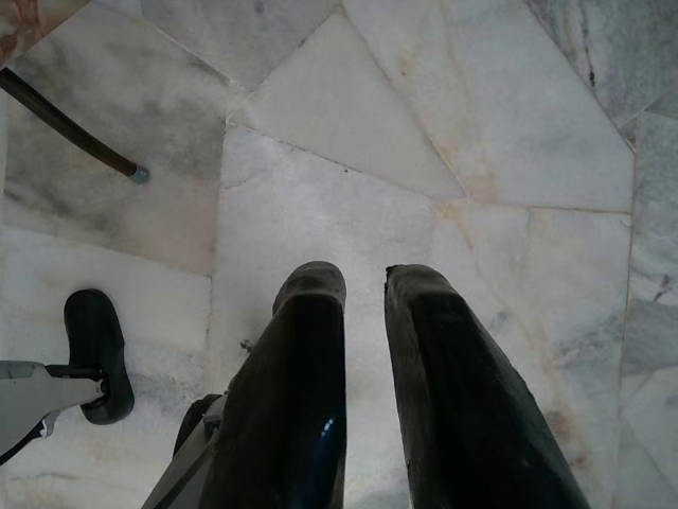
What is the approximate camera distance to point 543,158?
66.1 cm

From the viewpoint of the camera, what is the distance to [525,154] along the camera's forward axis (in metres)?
0.660

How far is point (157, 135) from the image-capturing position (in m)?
0.632

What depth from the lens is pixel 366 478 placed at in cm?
65.0

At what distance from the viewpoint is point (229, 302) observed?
639mm

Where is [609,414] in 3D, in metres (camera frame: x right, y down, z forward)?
(0.431, 0.257, 0.677)

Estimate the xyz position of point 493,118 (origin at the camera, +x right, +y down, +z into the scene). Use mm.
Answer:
(239, -205, 656)

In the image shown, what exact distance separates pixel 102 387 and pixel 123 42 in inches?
19.46

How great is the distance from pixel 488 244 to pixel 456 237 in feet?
0.174

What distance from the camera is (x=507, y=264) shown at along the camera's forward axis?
2.171 ft

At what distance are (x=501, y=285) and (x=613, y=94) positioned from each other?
0.346m

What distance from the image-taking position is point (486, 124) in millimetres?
656

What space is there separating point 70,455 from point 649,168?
99.0cm

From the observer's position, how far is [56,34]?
62.1 cm

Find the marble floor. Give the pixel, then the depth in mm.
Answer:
[507,126], 658 mm
